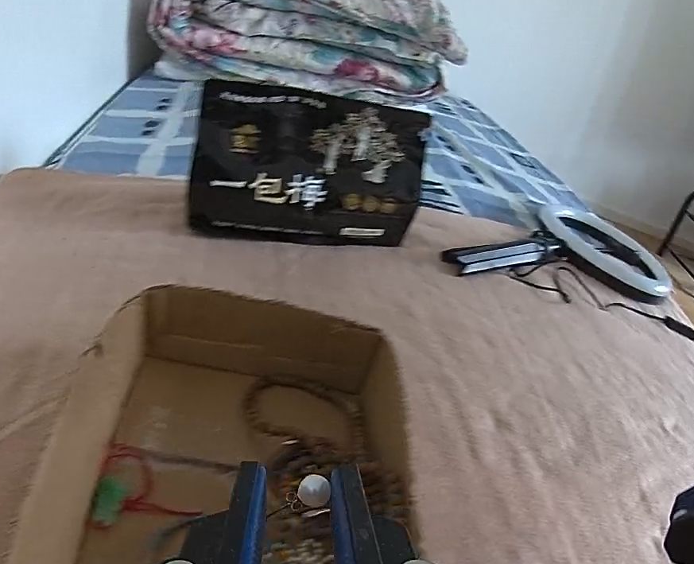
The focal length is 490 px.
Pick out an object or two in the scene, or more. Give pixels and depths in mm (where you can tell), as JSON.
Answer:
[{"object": "brown bead necklace", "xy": [293, 410]}, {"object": "folded floral quilt", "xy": [305, 28], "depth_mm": 1000}, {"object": "black printed box", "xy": [305, 171], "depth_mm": 459}, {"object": "pearl earring", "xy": [315, 489], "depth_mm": 119}, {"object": "open cardboard box", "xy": [71, 425], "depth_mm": 204}]

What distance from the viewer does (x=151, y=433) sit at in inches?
10.34

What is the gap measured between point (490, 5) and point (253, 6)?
905 millimetres

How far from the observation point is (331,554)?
0.23 meters

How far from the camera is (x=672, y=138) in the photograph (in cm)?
177.5

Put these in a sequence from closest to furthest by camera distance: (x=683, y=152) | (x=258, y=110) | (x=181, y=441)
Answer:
(x=181, y=441) → (x=258, y=110) → (x=683, y=152)

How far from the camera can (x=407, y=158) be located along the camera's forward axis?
49.0 centimetres

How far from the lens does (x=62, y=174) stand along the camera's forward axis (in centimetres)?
48.2

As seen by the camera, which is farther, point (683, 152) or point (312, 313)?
point (683, 152)

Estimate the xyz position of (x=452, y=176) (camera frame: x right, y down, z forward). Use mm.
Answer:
(186, -186, 835)

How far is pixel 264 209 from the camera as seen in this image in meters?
0.46

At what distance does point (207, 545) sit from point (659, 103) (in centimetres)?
226.4

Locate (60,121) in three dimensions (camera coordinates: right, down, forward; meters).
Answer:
(-0.419, -0.260, 0.623)

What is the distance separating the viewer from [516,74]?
1.59 m

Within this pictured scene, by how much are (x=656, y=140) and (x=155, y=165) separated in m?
2.05

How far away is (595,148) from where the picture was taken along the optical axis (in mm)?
1788

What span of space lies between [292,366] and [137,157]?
455 millimetres

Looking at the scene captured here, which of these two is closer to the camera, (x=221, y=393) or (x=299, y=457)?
(x=299, y=457)
